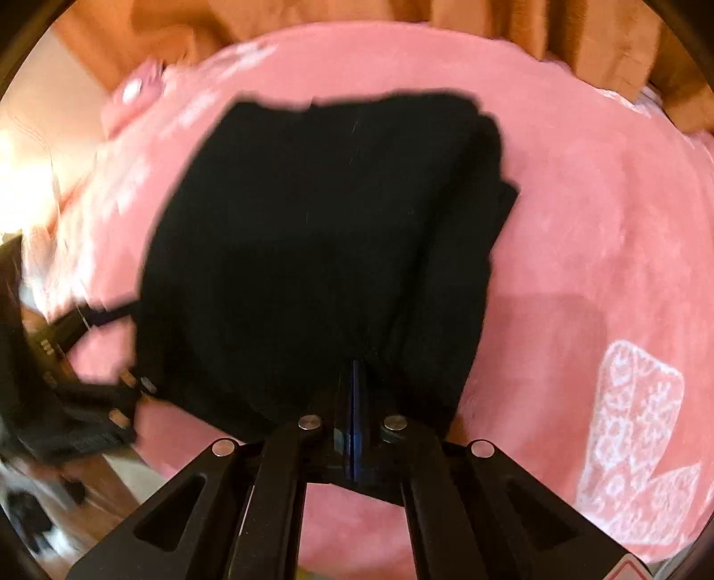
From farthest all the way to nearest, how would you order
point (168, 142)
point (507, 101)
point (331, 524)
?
1. point (168, 142)
2. point (507, 101)
3. point (331, 524)

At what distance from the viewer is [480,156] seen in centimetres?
12.1

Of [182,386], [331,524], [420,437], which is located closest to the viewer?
[420,437]

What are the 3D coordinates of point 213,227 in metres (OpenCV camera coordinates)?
(-0.078, -0.039, 0.137)

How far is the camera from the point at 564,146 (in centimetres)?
14.8

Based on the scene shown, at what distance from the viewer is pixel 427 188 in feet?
0.379

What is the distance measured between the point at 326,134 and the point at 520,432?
186 mm

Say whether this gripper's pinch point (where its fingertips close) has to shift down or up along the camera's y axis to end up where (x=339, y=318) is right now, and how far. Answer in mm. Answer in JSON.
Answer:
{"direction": "up", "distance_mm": 28}

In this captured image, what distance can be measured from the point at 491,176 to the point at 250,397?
6.39 inches

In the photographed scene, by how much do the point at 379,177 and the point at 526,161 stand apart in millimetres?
121

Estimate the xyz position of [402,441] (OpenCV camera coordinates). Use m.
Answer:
(0.013, 0.039, 0.067)

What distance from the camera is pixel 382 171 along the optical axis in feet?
0.408

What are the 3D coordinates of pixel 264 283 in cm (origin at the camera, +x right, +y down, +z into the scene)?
(-4.2, -0.7, 12.6)

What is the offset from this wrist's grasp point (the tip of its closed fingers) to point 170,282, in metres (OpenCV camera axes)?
(-0.106, -0.045, 0.004)

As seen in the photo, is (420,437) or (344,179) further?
(344,179)

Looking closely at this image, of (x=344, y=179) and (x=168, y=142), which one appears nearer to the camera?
(x=344, y=179)

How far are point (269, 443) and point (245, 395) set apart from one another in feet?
0.195

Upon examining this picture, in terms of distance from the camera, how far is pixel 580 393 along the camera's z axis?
9.6 centimetres

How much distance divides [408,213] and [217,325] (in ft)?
0.347

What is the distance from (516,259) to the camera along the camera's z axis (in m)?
0.130

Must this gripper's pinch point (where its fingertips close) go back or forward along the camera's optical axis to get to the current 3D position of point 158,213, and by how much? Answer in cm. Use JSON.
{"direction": "forward", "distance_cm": 6.6}

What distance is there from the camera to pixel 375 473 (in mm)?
62

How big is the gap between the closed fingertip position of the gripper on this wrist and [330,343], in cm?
2.5

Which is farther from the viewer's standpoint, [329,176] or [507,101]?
[507,101]

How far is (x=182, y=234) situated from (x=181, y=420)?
0.360 ft

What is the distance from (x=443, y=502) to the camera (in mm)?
44

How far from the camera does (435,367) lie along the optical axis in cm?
10.1
